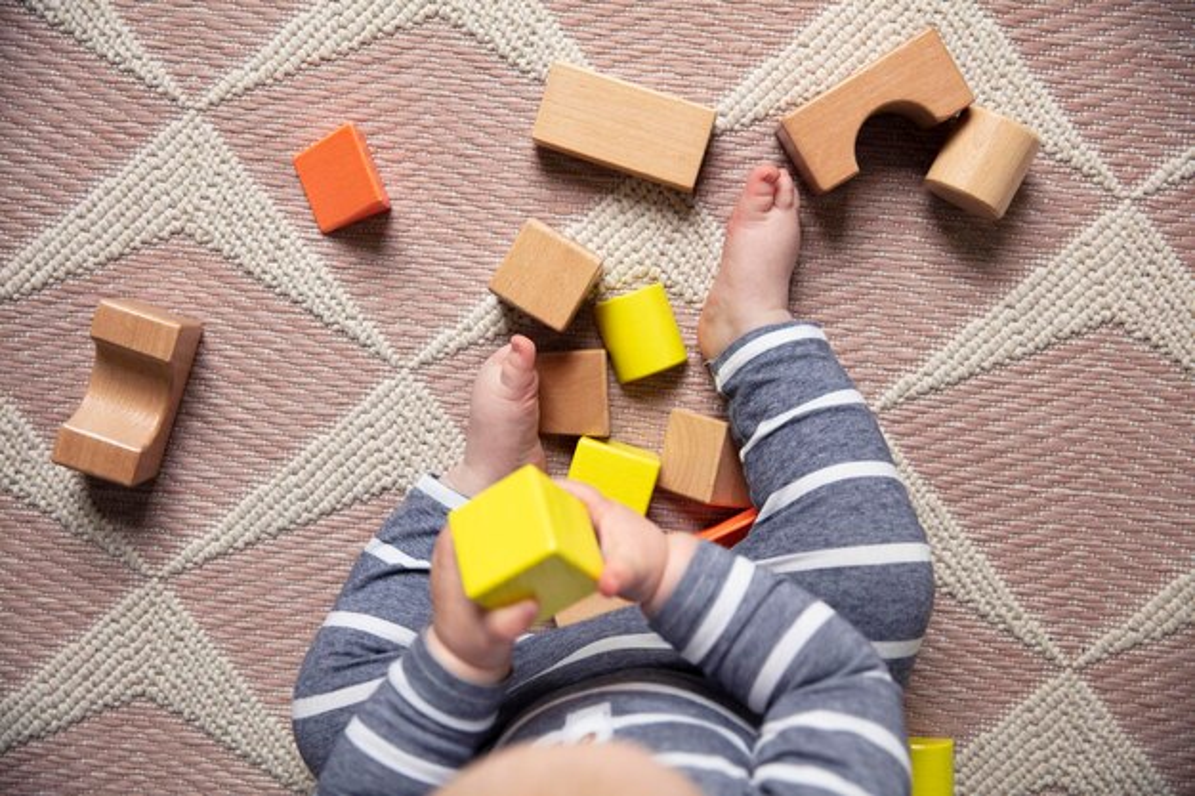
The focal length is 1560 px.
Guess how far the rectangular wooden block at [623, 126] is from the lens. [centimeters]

65.4

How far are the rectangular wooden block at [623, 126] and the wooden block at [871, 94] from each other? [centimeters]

10.3

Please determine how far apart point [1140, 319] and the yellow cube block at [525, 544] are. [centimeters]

30.1

